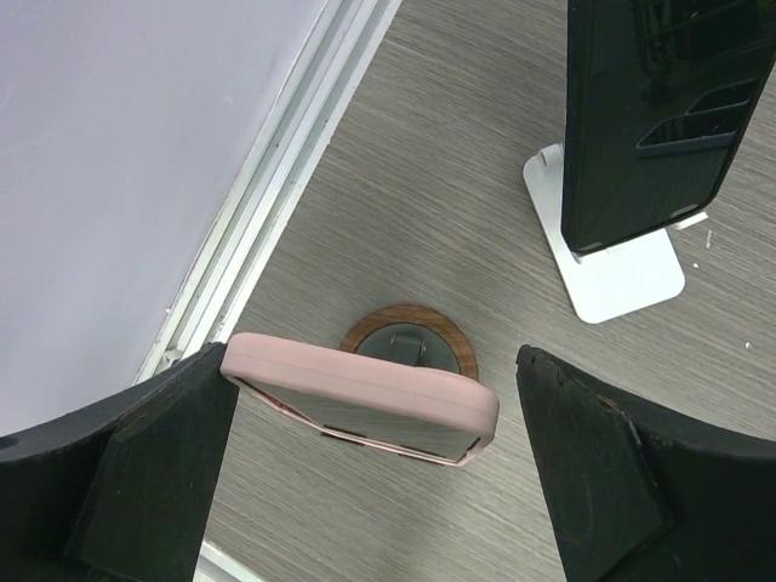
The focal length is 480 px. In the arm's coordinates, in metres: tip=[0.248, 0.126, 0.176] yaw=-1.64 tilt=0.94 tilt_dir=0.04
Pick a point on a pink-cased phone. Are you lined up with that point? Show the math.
Pink-cased phone: at (429, 415)
Where the gripper would land, going straight down: (378, 352)
Offset right in the image ~ 0.018 m
Offset up in the image ~ -0.013 m
Image right, in the arm's axes = (cos(yaw), sin(yaw)) = (cos(-1.64), sin(-1.64)) = (-0.069, -0.998)
Image up, in the arm's axes = (-sin(yaw), cos(yaw)) = (0.998, -0.069)
Move = offset right * image right + offset up * image up = 0.018 * (-0.069, -0.998) + (-0.013) * (0.998, -0.069) = (-0.014, -0.017) m
Goal = tip + move = (0.248, 0.126) + (-0.014, -0.017) = (0.234, 0.109) m
Distance to move = sqrt((-0.014)**2 + (-0.017)**2) = 0.022 m
Lined up (within 0.02 m)? 0.022 >= 0.02, so no
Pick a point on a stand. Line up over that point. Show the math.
Stand: at (615, 281)
Where the gripper would land, going straight down: (378, 352)
Offset right in the image ~ 0.120 m
Offset up in the image ~ 0.032 m
Image right, in the arm's axes = (cos(yaw), sin(yaw)) = (cos(-1.64), sin(-1.64)) = (-0.069, -0.998)
Image up, in the arm's axes = (-sin(yaw), cos(yaw)) = (0.998, -0.069)
Move = offset right * image right + offset up * image up = 0.120 * (-0.069, -0.998) + 0.032 * (0.998, -0.069) = (0.024, -0.122) m
Goal = tip + move = (0.248, 0.126) + (0.024, -0.122) = (0.272, 0.004) m
Distance to move = sqrt(0.024**2 + (-0.122)**2) = 0.124 m
Lined up before moving (within 0.02 m)? 0.124 >= 0.02, so no
